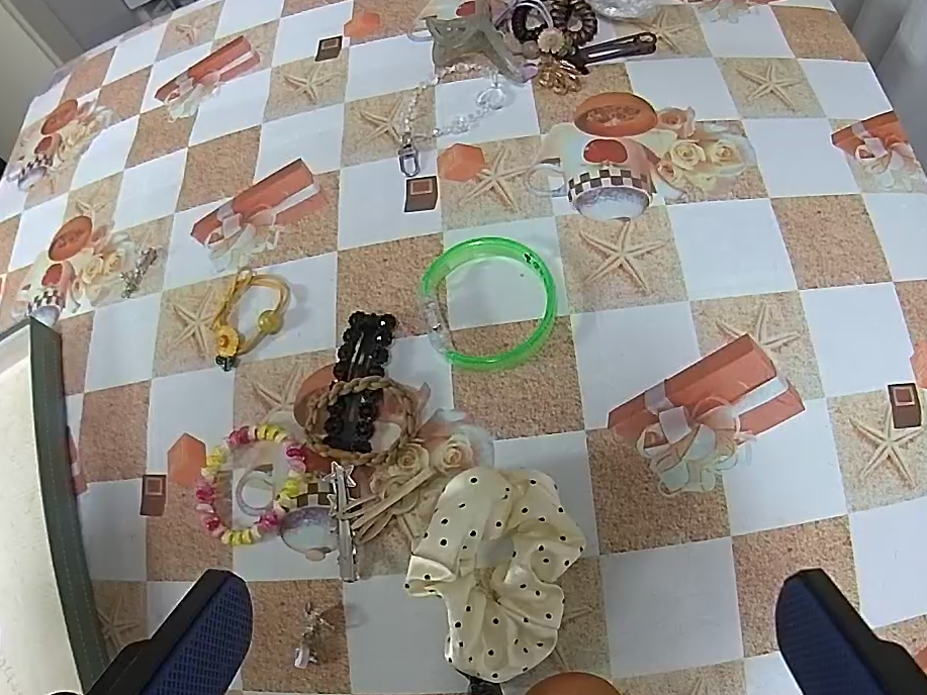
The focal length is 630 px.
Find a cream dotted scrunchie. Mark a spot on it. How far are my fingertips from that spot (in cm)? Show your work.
Where the fingertips would meet: pixel (517, 573), depth: about 12.9 cm
Cream dotted scrunchie: pixel (502, 596), depth: about 26.7 cm
Forward = object depth - fingertip depth = 26.7 - 12.9 = 13.8 cm
Right of the fingertips: about -0.5 cm
Down from the fingertips: about 5.0 cm
Straight-line distance = sqrt(forward^2 + right^2 + down^2) = sqrt(13.8^2 + (-0.5)^2 + 5.0^2) = 14.7 cm
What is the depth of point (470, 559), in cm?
25.2
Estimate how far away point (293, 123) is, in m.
0.396
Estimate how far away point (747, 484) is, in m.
0.298
